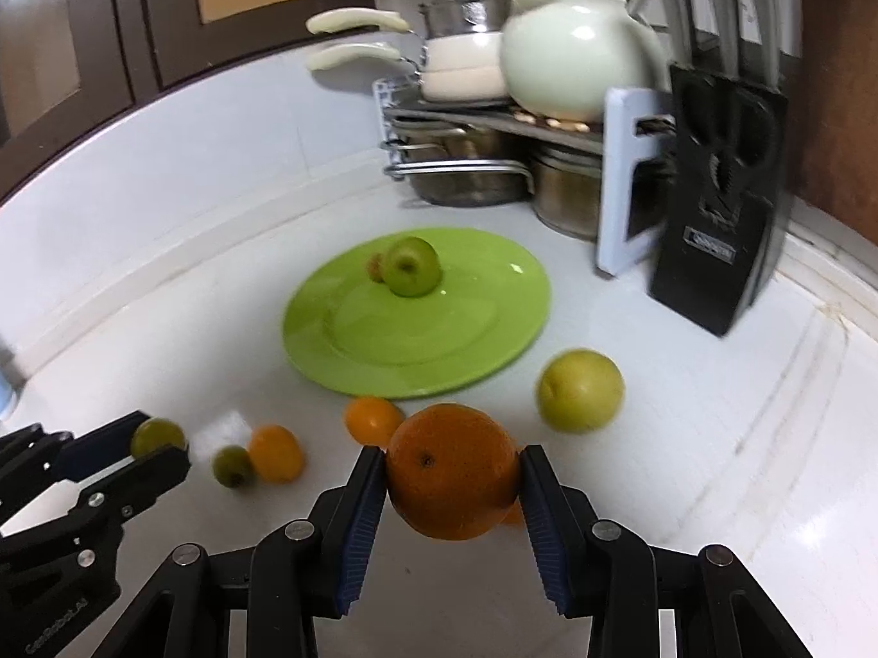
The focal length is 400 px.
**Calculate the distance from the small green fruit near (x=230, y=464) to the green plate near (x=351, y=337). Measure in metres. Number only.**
0.140

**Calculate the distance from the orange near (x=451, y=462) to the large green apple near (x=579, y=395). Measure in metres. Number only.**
0.120

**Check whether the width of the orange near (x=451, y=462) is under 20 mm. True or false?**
False.

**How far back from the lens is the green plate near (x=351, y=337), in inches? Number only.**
12.1

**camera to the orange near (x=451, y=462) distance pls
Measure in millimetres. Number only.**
105

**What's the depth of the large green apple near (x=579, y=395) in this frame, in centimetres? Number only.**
20.2

